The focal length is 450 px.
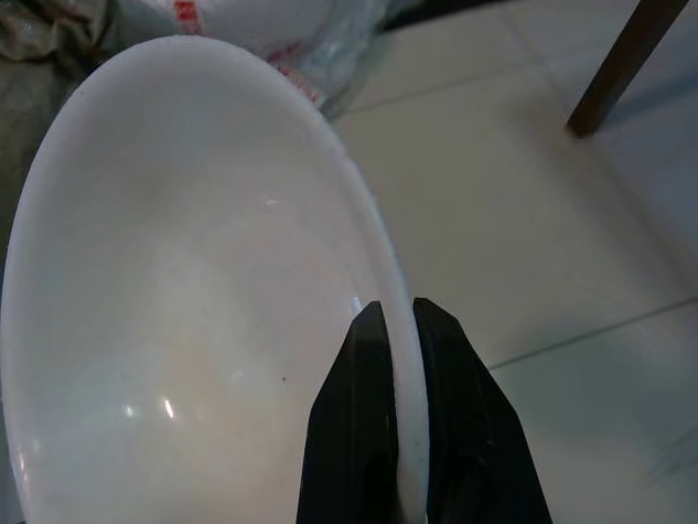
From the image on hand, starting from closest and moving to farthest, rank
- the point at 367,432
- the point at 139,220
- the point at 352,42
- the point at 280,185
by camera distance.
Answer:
the point at 367,432, the point at 280,185, the point at 139,220, the point at 352,42

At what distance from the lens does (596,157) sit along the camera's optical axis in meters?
0.820

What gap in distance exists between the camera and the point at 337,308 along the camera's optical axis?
0.118 meters

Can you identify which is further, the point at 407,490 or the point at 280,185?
the point at 280,185

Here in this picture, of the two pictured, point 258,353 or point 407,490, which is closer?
point 407,490

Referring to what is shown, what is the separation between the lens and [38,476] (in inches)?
5.81

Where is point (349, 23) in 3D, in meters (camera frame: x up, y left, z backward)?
(0.446, 0.000, -0.833)

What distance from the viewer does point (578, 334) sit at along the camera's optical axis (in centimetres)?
63.4

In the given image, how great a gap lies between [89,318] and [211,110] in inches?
3.53

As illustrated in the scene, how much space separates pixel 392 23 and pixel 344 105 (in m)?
0.223

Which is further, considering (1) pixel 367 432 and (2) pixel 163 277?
(2) pixel 163 277

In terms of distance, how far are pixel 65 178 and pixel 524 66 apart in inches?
36.48

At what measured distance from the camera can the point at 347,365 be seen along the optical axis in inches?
2.98

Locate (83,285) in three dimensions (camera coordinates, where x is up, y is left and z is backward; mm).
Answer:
(-8, 89, -150)

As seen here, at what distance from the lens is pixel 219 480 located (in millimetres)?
142

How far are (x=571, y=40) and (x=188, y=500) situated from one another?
1043 mm

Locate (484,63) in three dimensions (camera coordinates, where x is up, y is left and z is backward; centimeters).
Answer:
(39.1, -26.7, -87.7)

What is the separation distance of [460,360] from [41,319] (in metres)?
0.141

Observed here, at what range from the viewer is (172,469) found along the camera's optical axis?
0.148 metres

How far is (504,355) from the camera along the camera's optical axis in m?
0.616

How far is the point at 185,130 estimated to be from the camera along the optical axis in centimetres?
11.9

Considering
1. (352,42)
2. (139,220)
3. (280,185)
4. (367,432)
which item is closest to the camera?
(367,432)

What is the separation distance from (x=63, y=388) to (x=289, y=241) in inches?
3.84
